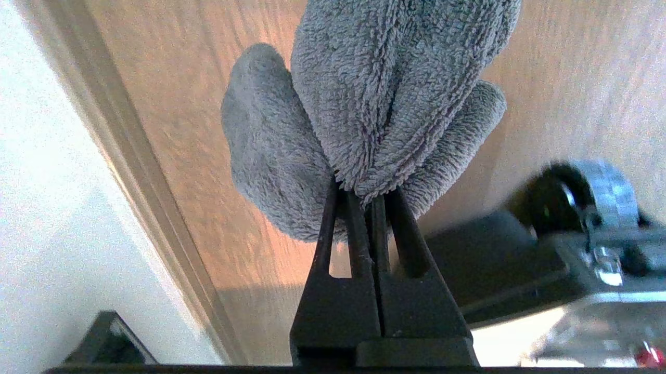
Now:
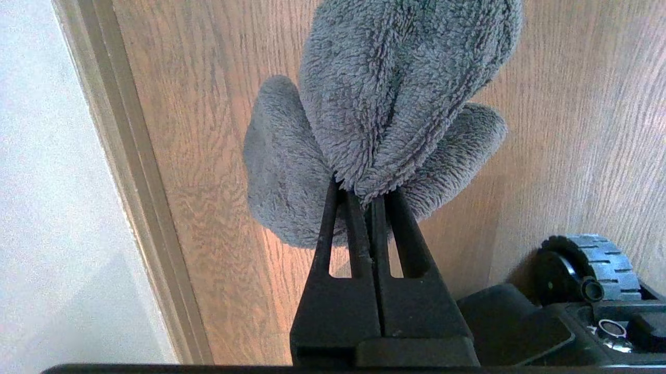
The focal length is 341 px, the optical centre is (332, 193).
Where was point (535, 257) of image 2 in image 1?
[534, 181]
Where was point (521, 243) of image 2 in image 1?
[521, 166]
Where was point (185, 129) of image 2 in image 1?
[150, 44]
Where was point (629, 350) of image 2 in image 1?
[620, 276]
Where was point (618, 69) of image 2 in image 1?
out of view
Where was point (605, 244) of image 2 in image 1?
[610, 169]
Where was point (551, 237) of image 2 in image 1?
[554, 160]
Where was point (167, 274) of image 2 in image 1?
[153, 206]
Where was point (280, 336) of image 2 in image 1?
[275, 260]
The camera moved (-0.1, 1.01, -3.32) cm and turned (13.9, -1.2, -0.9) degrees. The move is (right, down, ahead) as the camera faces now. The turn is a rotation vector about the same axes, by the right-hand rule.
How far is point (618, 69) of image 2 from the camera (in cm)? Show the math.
Match in image 1: out of view, so can't triangulate
Estimated depth ≈ 42.7 cm
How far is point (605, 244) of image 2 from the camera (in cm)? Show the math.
Match in image 1: (610, 169)
Lens distortion: small
Corrected for the turn = (610, 169) rotated by (-13.9, 1.2, 0.9) degrees = (626, 257)
Disparity in x = 626 − 605 = 21 px
Pixels from centre = 626 − 332 = 294 px
Depth = (focal length × move right − pixels from centre × move ahead) / disparity = (341 × (-0.1) − 294 × (-3.32)) / 21 = (-34.1 − (-976.08)) / 21 = 941.98 / 21 = 44.9 cm
